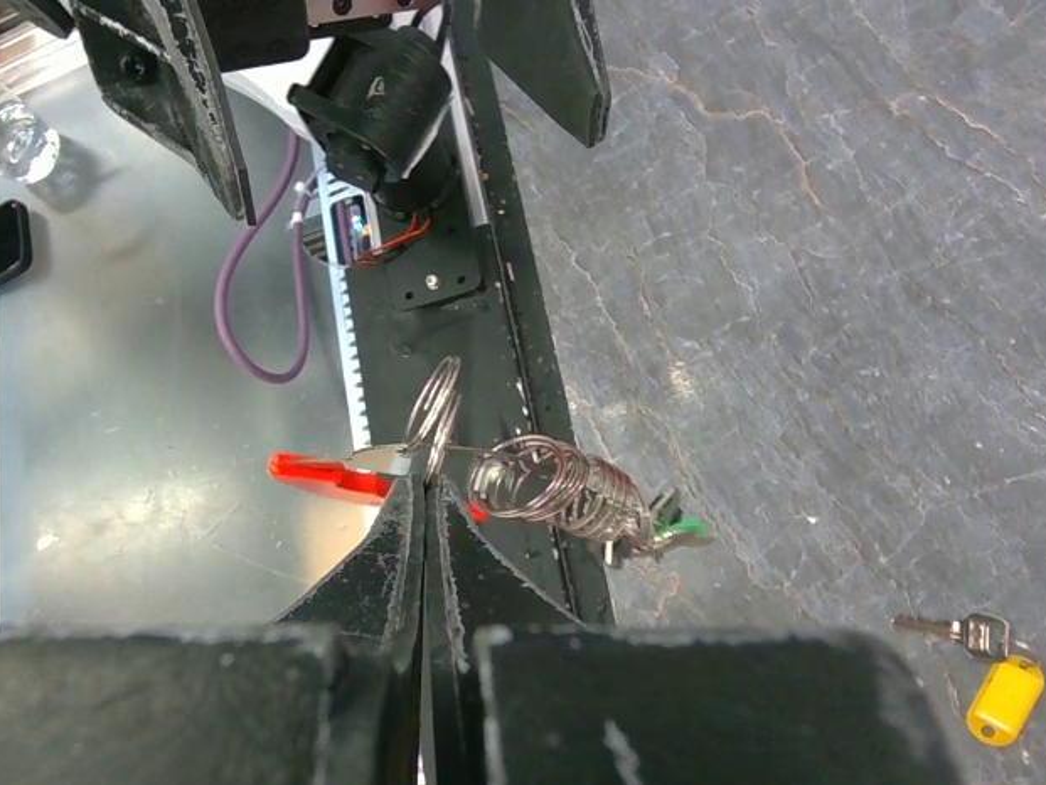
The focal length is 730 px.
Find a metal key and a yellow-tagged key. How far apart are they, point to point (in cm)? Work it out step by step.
Metal key: pixel (981, 632), depth ≈ 38.3 cm
Yellow-tagged key: pixel (1011, 691), depth ≈ 37.2 cm
Gap across the image ≈ 2.8 cm
Depth gap = 38.3 - 37.2 = 1.1 cm
Straight-line distance = √(gap across the image² + depth gap²) = √(2.8² + 1.1²) = 3.0 cm
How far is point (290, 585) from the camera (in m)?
0.52
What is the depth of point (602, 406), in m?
0.48
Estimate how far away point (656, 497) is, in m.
0.45
